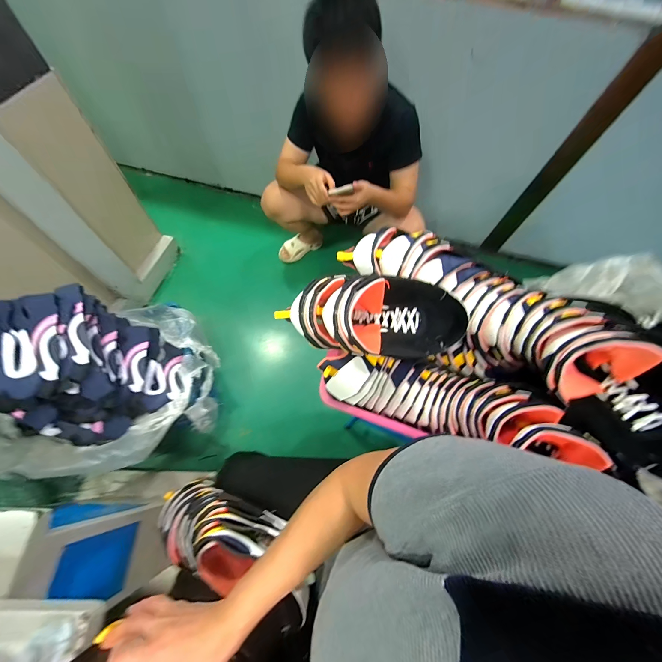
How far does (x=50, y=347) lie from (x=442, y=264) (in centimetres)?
96.6

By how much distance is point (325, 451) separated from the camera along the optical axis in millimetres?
1163

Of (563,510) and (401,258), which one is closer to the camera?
(563,510)

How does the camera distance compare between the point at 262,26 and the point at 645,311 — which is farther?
the point at 262,26

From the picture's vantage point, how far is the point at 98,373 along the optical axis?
2.487 feet

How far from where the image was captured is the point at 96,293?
1.14 metres

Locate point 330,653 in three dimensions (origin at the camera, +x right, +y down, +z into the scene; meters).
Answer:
(-0.001, 0.258, 0.223)

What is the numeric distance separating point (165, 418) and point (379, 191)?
3.151 ft

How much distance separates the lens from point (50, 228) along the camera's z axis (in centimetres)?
93.8

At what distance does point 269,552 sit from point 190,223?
1773 mm

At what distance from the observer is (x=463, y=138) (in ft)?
4.89

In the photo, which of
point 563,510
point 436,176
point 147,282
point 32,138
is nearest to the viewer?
point 563,510

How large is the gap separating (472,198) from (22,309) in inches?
76.07

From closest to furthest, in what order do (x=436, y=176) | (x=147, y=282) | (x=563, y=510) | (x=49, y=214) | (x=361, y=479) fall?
1. (x=563, y=510)
2. (x=361, y=479)
3. (x=49, y=214)
4. (x=147, y=282)
5. (x=436, y=176)

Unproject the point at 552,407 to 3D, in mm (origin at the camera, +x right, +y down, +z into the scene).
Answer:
(397, 136, 501)

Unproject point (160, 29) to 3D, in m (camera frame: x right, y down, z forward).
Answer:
(-0.936, -1.659, 1.536)

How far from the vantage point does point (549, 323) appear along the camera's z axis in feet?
1.69

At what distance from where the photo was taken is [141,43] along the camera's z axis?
1.54 metres

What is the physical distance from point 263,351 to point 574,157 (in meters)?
1.51

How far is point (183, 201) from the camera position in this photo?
5.528 feet

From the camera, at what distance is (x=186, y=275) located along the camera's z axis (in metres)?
1.40

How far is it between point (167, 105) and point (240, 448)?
6.888ft

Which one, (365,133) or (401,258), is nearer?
(401,258)
